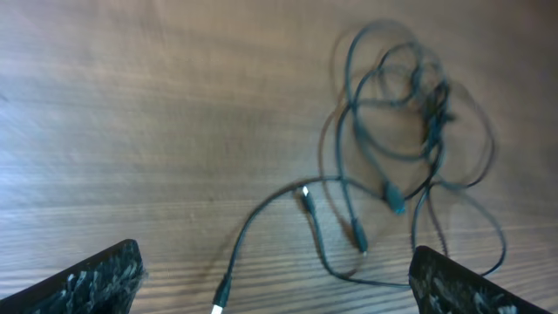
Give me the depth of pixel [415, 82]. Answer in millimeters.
around 338 mm
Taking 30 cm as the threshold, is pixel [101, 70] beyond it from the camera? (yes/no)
no
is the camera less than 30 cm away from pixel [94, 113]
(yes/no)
yes
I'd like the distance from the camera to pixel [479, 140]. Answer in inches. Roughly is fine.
around 15 in
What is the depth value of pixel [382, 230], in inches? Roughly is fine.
around 11 in
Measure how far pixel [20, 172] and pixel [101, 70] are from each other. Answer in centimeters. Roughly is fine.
around 8 cm
